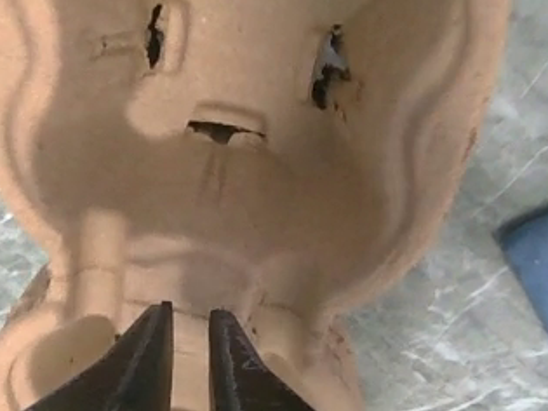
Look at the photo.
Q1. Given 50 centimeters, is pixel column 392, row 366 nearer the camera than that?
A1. yes

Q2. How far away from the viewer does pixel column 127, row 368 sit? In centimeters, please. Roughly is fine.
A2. 10 centimeters

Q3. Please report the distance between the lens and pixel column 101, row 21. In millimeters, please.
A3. 151 millimeters

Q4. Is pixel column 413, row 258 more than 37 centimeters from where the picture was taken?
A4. no

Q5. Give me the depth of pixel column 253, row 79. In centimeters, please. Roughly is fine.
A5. 17 centimeters

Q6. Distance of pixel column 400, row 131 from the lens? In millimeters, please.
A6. 145 millimeters

